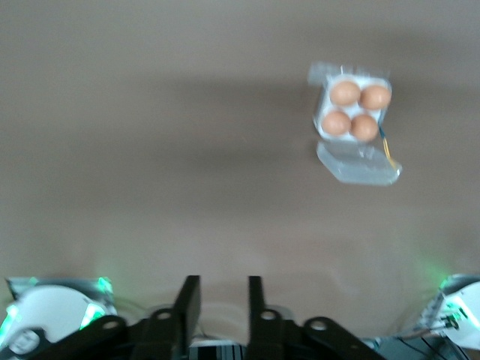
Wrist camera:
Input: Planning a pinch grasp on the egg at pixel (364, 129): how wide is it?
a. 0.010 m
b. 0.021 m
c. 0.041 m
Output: c.
